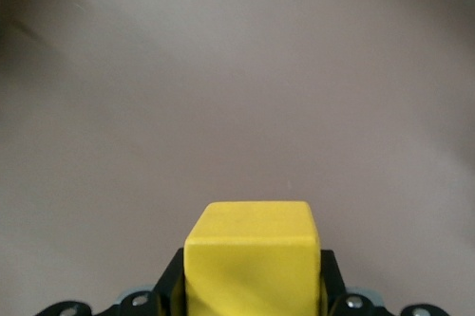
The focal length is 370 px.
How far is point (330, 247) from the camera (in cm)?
58.8
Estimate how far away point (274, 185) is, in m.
0.575
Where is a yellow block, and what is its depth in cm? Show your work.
Position in the image: (252, 272)
Edges: (185, 281), (322, 281)
Size in pixels = 322 - 185 = 137 px
Physical size ~ 4.9 cm
Distance = focal length * physical size / size in pixels = 370 * 4.9 / 137 = 13.2 cm
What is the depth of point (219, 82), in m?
0.558
